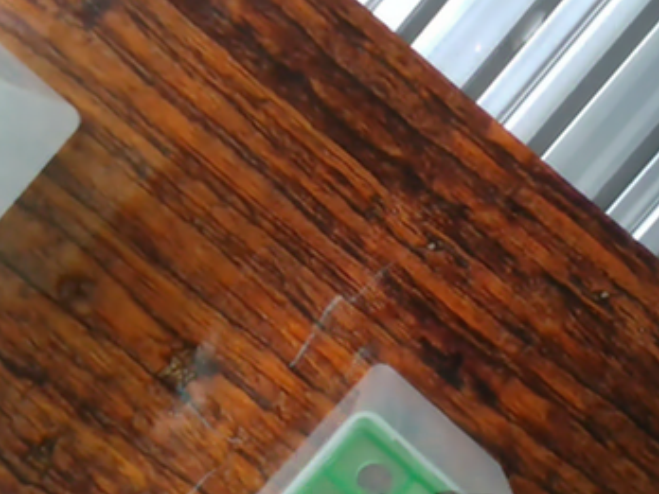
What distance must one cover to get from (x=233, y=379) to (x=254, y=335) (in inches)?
0.90

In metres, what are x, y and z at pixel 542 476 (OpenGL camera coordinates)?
(0.101, -0.109, -0.395)

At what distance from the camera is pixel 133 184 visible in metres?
0.411

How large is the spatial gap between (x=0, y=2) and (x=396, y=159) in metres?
0.193

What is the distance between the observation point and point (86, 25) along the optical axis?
41.0 cm

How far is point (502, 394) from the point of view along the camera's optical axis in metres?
0.396

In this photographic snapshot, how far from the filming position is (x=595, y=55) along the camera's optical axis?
15.32 inches

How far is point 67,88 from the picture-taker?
0.412 metres

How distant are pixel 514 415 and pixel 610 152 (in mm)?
132

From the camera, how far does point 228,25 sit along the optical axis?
40.4cm

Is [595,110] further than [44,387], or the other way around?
[44,387]

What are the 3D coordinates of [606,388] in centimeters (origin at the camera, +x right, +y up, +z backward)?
(13.1, -6.7, -39.1)

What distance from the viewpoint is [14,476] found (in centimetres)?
42.1

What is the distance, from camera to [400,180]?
398 millimetres

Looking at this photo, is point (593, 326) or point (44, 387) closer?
point (593, 326)

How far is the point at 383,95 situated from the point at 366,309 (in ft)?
0.328

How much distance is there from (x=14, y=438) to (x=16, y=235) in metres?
0.095

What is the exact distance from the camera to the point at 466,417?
39.8cm

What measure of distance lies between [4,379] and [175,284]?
91 millimetres

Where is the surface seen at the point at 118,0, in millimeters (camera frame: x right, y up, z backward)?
(-95, 112, -408)
